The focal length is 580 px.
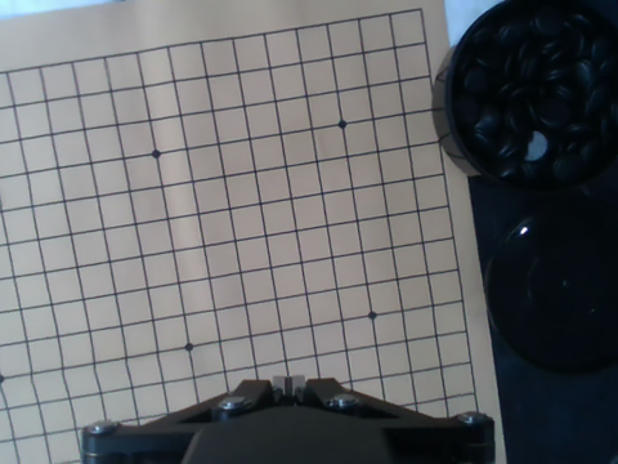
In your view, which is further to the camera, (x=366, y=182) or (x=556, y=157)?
(x=366, y=182)

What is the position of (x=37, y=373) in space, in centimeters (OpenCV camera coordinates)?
(-19.5, 10.1, 41.8)

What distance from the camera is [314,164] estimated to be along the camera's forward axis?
0.420 meters

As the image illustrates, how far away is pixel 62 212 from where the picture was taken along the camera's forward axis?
0.411 metres

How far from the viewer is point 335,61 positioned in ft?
1.361

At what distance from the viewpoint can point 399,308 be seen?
0.431 meters

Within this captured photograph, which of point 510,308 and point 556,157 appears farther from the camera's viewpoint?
point 510,308

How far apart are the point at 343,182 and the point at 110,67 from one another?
0.182m

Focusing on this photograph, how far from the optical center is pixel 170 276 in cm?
41.9

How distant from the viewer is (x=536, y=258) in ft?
1.420

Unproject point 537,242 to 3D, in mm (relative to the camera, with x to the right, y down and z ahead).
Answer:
(168, 8, 432)

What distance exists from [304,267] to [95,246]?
0.492 ft

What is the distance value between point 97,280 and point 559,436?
1.189 feet

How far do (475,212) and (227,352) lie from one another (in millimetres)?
209

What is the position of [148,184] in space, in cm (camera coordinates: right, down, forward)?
(-11.4, -3.4, 41.3)

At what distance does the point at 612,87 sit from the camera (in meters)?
0.386

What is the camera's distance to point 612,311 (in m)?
0.438

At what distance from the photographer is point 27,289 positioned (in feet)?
1.357

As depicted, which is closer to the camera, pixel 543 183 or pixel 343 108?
pixel 543 183

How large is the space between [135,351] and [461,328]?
9.44 inches

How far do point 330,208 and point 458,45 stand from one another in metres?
0.139
